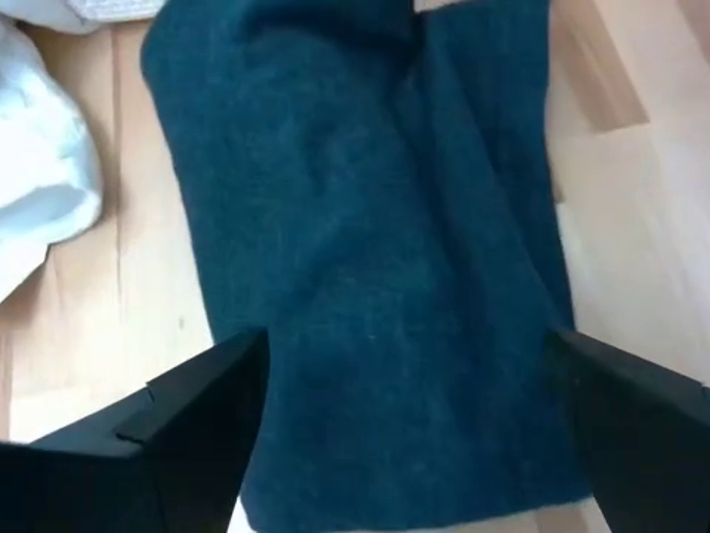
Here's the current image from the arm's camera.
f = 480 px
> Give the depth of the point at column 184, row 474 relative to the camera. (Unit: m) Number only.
0.069
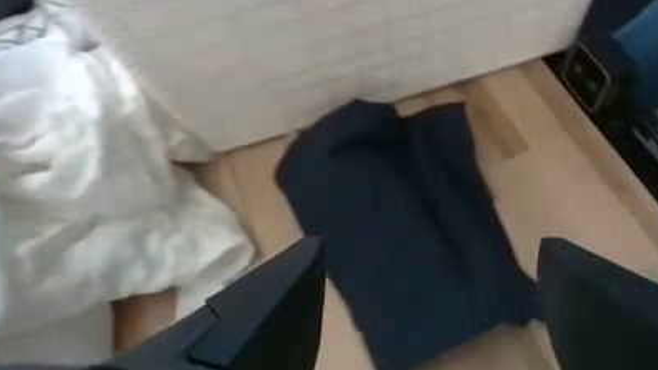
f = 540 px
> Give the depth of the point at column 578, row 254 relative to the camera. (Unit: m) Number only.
0.089
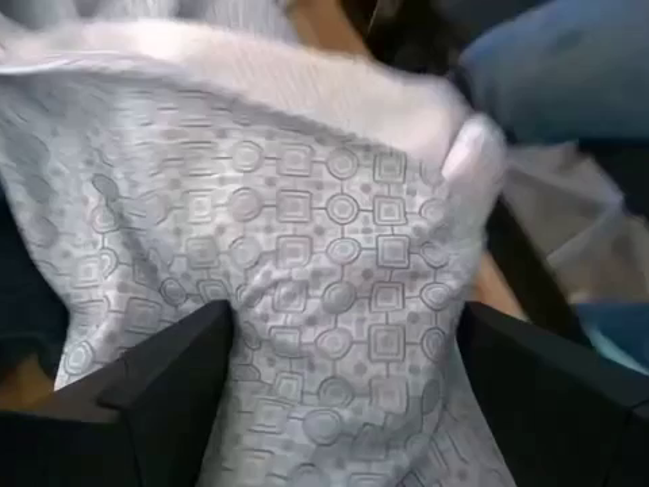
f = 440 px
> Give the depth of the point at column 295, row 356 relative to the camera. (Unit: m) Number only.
0.093
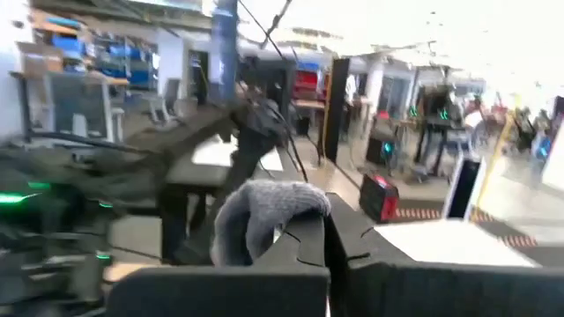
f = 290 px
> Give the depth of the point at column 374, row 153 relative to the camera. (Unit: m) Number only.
4.171
